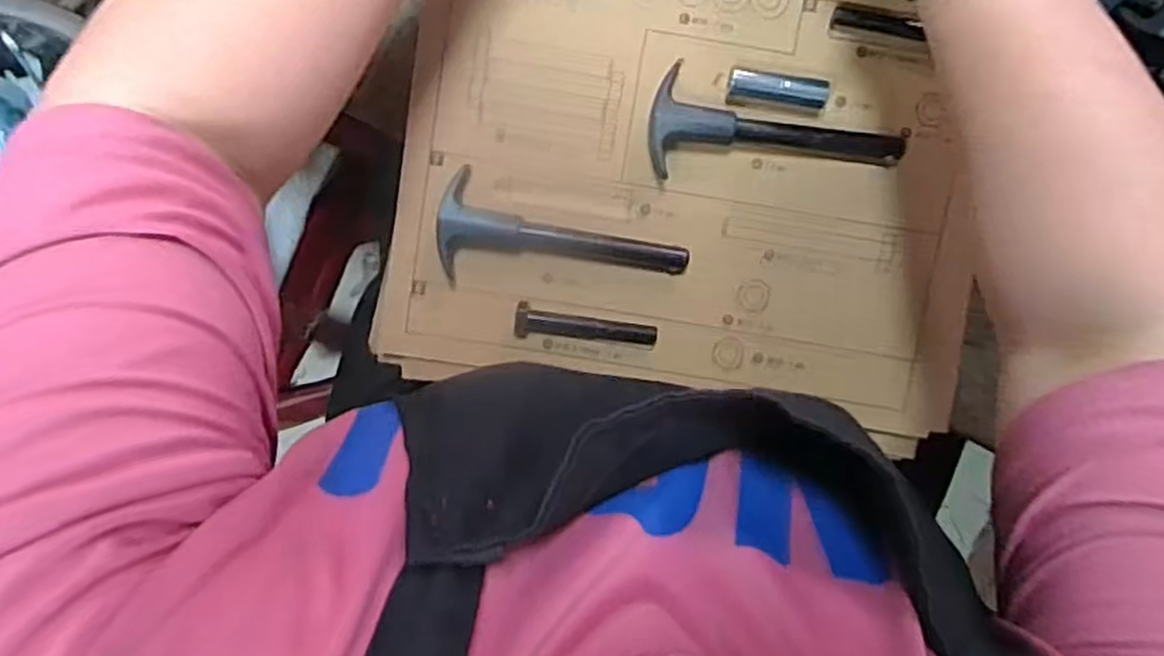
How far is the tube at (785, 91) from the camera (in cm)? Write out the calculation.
Opposite edges: (727, 84), (830, 93)
Real size: about 5.3 cm
Apparent size = sqrt((830 - 727)^2 + (93 - 84)^2) = 103 px
Focal length: about 760 px
Depth = focal length * real size / apparent size = 760 * 5.3 / 103 = 39.1 cm
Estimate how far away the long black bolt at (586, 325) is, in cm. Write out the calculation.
Opposite edges: (514, 320), (657, 329)
Real size: about 7.6 cm
Apparent size = sqrt((657 - 514)^2 + (329 - 320)^2) = 143 px
Depth = focal length * real size / apparent size = 760 * 7.6 / 143 = 40.4 cm
